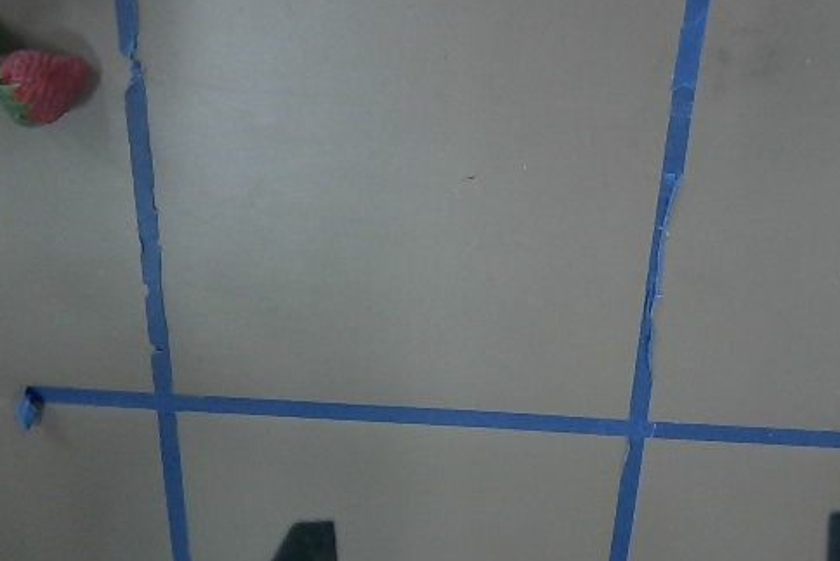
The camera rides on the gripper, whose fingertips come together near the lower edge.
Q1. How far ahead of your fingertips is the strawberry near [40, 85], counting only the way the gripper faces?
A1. 18.8 centimeters

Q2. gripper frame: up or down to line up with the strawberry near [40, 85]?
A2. up

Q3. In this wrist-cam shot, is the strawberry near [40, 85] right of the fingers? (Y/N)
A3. N

